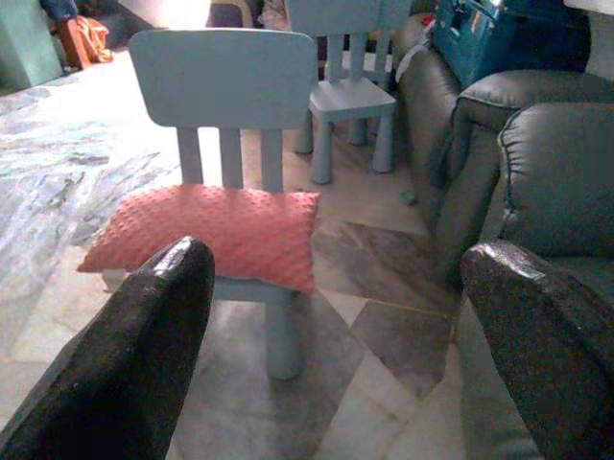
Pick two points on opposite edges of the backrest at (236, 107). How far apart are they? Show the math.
True size ≈ 33.5 cm
Edge pixels: (143, 98), (304, 114)
Apparent size = √((304 − 143)² + (114 − 98)²) = 162 px
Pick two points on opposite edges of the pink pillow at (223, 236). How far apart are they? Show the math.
True size ≈ 39.7 cm
Edge pixels: (105, 228), (310, 242)
Apparent size = √((310 − 105)² + (242 − 228)²) = 205 px
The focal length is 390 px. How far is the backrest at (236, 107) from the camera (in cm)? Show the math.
Distance = focal length × true size / apparent size = 390 × 33.5 / 162 = 80.6 cm
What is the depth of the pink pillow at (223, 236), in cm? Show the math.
Distance = focal length × true size / apparent size = 390 × 39.7 / 205 = 75.5 cm
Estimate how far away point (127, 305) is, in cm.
6.6
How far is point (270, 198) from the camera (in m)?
0.795
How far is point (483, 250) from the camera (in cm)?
9.4
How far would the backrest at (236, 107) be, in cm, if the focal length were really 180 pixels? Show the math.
Distance = focal length × true size / apparent size = 180 × 33.5 / 162 = 37.2 cm
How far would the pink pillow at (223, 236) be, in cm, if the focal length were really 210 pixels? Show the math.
Distance = focal length × true size / apparent size = 210 × 39.7 / 205 = 40.7 cm
